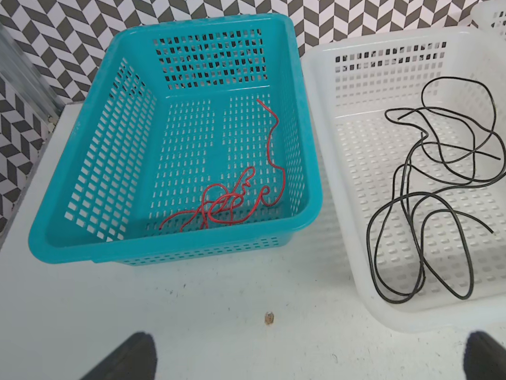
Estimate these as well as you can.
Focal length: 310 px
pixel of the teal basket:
(50, 232)
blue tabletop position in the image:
not in frame
